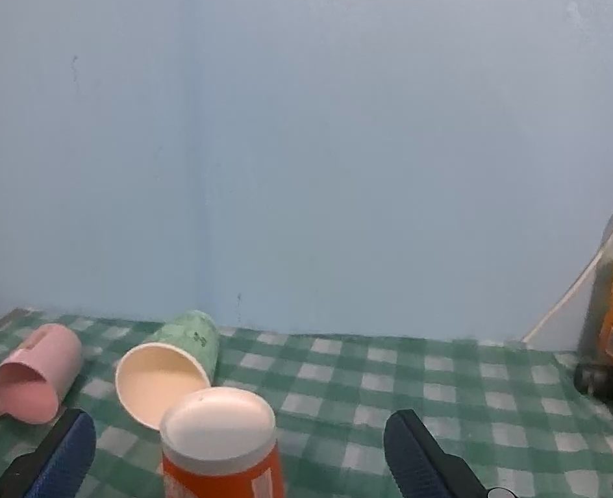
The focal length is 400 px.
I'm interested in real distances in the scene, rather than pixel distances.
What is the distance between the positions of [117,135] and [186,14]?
180 mm

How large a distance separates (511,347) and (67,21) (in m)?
0.738

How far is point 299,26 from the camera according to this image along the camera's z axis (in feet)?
1.331

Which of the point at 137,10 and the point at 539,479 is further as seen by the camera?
the point at 137,10

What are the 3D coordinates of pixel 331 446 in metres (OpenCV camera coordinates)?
(0.025, 0.163, 0.307)

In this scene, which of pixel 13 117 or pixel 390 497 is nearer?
pixel 390 497

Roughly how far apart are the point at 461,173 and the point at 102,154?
0.444 m

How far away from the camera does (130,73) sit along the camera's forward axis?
44.2 centimetres

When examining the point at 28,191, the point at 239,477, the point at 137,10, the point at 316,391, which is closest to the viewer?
the point at 239,477

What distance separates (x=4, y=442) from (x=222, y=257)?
1.086ft

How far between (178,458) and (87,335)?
1.307 ft

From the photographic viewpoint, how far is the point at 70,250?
520mm

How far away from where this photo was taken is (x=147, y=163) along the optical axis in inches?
18.56

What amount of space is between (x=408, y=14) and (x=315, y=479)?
46.5 cm

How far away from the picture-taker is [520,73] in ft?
1.260

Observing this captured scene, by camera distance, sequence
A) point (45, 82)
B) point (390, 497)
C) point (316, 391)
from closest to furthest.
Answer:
point (390, 497) < point (316, 391) < point (45, 82)

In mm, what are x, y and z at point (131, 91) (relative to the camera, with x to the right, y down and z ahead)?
(-210, -208, 448)

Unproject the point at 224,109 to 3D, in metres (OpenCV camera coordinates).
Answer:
(-0.090, -0.165, 0.443)

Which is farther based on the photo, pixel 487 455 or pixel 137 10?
pixel 137 10

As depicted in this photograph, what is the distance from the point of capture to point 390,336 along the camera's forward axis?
1.612 feet

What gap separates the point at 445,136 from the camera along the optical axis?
420 mm

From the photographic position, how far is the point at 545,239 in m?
0.429

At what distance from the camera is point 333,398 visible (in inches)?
14.77
